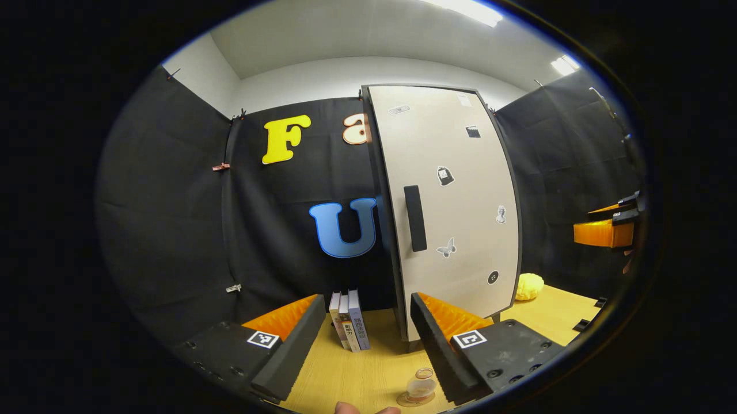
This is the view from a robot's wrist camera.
Question: If I'm looking through this camera, how far away is the spot at <386, 298> (inches)?
Answer: About 32.0 inches.

Question: Is the distance from the camera to the spot at <311, 331> greater than the distance to the spot at <496, 194>?
Answer: No.

Question: Depth of the spot at <326, 156> from the viewer (inches)?
Answer: About 33.8 inches.

Question: the depth at the spot at <502, 235> (inches)?
Answer: About 14.3 inches.

Question: Tell me the distance between the camera and the spot at <479, 87>. Give it in inches.
Answer: About 38.1 inches.

Question: How far away from the viewer does the spot at <295, 210> sit (inches)?
Answer: About 32.1 inches.

